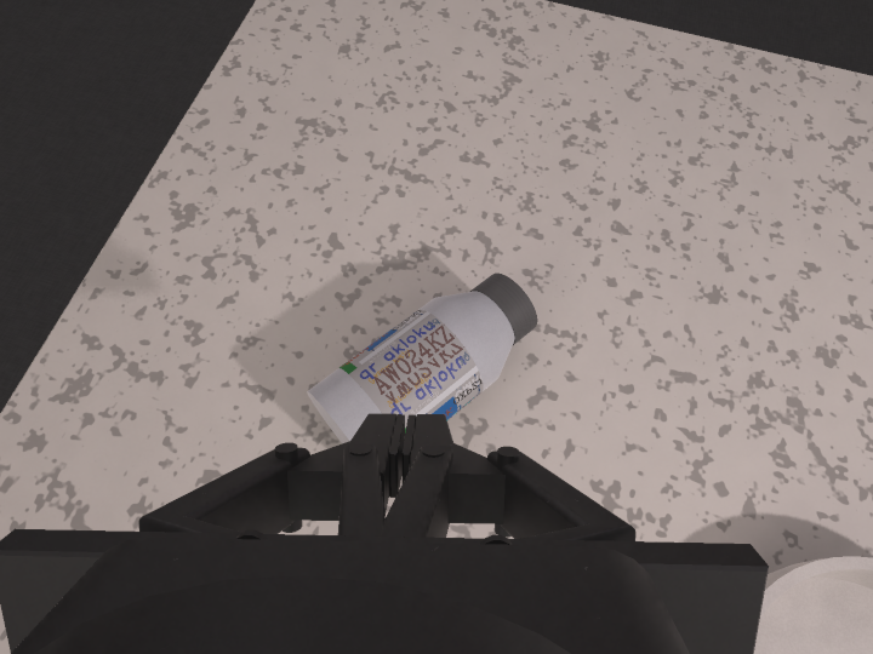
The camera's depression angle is 65°.
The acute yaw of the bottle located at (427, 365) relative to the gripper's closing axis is 42°.
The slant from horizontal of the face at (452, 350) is 16°.
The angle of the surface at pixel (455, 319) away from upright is 81°.
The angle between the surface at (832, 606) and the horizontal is 0°.
